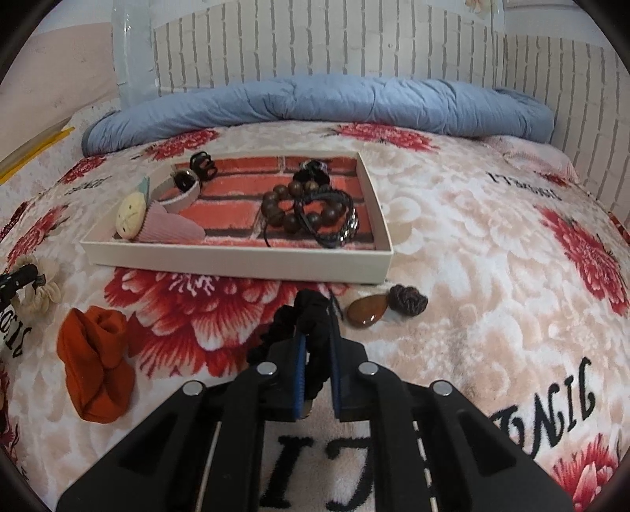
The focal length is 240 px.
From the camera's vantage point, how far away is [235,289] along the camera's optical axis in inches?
7.57

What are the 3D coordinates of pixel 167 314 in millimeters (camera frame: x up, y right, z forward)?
(-45, -120, 167)

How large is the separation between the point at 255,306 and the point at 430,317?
0.136 m

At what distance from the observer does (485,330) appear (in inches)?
5.81

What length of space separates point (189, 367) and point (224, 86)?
0.887 m

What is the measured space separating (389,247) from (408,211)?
0.117 meters

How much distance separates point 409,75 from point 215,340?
1248 mm

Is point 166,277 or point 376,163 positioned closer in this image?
point 166,277

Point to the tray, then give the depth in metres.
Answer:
(236, 258), 0.179 metres

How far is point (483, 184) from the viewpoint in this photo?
34.7 cm

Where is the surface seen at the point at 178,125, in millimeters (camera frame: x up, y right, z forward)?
(449, -464, 633)

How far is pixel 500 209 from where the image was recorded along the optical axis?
28.4 centimetres

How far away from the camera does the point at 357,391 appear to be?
2.69 inches

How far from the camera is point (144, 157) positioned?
0.505 meters

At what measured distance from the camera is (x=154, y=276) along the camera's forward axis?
0.198 m

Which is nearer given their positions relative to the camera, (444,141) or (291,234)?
(291,234)

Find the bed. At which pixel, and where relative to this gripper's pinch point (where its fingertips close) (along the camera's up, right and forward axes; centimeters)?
[473,243], offset (5.2, 16.9, 9.4)

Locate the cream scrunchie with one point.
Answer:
[47,297]

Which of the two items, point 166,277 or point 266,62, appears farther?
point 266,62

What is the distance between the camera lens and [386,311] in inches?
6.99
